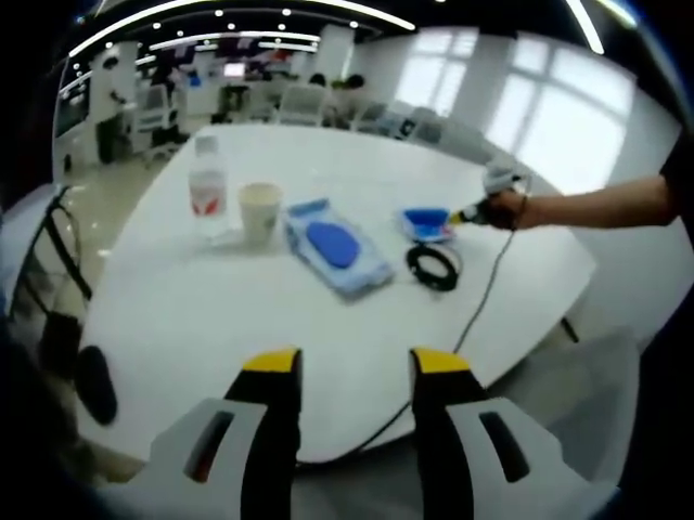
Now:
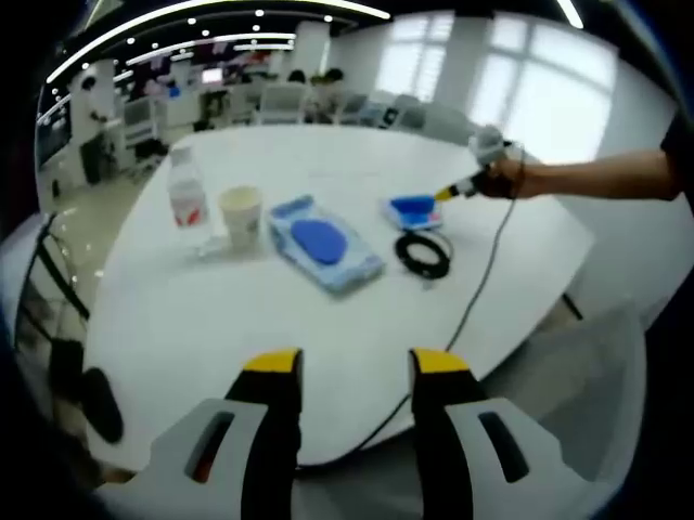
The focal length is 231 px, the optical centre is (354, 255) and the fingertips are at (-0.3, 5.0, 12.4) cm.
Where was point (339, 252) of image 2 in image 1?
[352, 257]
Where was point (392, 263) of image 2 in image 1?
[402, 273]
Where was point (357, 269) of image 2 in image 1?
[368, 275]
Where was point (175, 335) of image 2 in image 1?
[179, 323]
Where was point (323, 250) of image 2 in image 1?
[336, 254]
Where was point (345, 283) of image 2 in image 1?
[356, 288]
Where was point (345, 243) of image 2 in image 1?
[358, 249]
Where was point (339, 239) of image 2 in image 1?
[353, 245]
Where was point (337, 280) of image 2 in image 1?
[349, 283]
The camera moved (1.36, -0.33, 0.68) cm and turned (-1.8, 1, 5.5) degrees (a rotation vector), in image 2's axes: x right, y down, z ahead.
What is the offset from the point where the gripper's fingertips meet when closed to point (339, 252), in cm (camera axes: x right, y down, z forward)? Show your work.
In image 1: (352, 257)
Lens distortion: small
With the camera's turn undone = (352, 257) rotated by (1.8, -1, -5.5) degrees = (348, 250)
Shift in x = 348 - 339 = 9 px, too small to triangulate
Depth ~ 35.9 cm
Right of the camera ~ -2.3 cm
Down from the camera ~ -0.3 cm
Offset = (right, down, depth) - fingertips = (-2.3, -0.3, 35.9) - (-0.3, 5.0, 12.4) = (-2.0, -5.3, 23.5) cm
Between the fingers? no
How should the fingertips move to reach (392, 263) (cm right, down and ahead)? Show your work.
In image 1: (402, 273)
Lens distortion: small
With the camera's turn undone = (402, 273) rotated by (1.8, -1, -5.5) degrees = (399, 261)
Shift in x = 399 - 392 = 7 px, too small to triangulate
Depth ~ 37.7 cm
Right of the camera = (x - centre x) * depth / focal length = (392 - 354) * 37.7 / 231 = 6.2 cm
Down from the camera = (y - centre y) * depth / focal length = (263 - 255) * 37.7 / 231 = 1.3 cm
Offset = (right, down, depth) - fingertips = (6.2, 1.3, 37.7) - (-0.3, 5.0, 12.4) = (6.5, -3.7, 25.3) cm
Between the fingers? no
